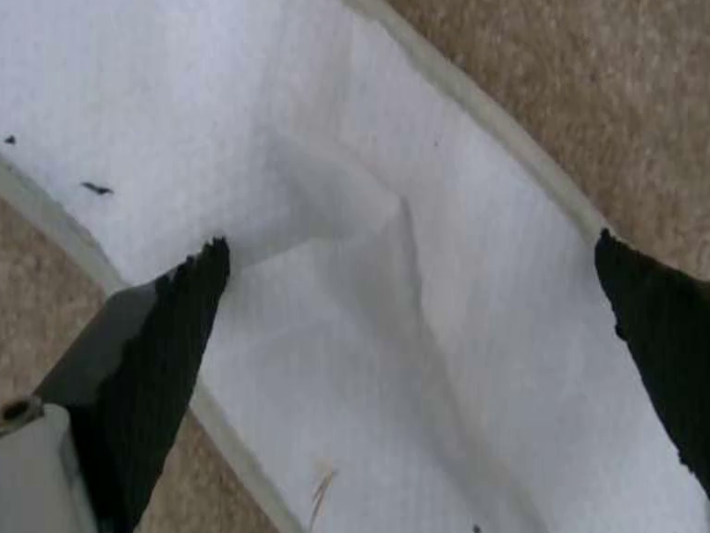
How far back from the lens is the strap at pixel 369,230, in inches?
The strap at pixel 369,230 appears at a camera distance of 5.1 in.
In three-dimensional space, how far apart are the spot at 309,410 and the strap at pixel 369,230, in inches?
Measured in 3D, the distance from the spot at 309,410 to the strap at pixel 369,230 is 1.8 in.
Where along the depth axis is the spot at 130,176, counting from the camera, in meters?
The distance from the camera to the spot at 130,176 is 0.136 m.
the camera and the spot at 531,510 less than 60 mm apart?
no
